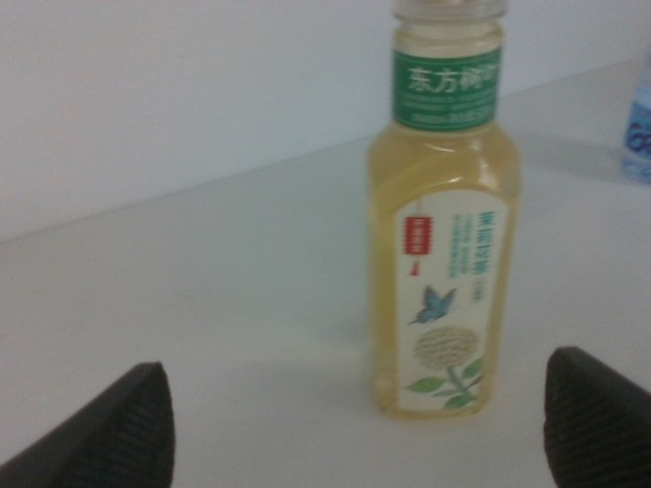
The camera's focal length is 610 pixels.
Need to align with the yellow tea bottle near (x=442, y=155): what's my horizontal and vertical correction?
right 0.035 meters, up 0.020 meters
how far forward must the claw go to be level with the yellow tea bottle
0.128 meters
